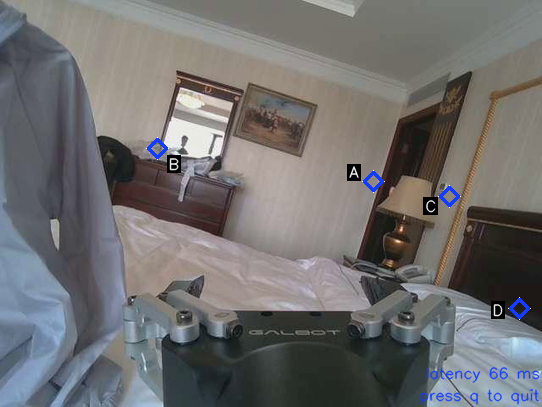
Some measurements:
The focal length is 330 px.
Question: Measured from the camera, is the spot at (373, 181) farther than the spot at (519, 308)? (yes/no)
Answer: Yes

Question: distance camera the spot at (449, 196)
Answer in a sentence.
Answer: I'd say 2.47 meters.

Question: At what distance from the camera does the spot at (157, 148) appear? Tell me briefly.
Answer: About 3.36 meters.

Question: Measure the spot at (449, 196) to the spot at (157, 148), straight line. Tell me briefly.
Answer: Around 2.68 meters, point to point.

